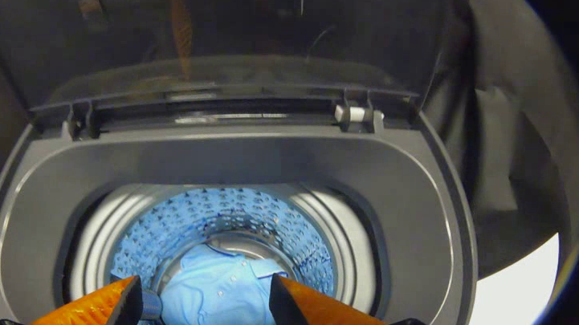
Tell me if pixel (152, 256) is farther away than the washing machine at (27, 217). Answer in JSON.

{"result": true}

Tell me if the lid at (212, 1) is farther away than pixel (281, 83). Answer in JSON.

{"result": false}

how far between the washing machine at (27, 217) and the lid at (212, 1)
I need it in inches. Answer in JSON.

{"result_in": 9.4}

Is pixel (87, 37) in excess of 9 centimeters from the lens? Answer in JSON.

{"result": true}

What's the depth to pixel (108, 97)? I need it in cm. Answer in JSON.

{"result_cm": 16.2}

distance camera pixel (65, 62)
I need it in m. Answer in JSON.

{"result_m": 0.145}

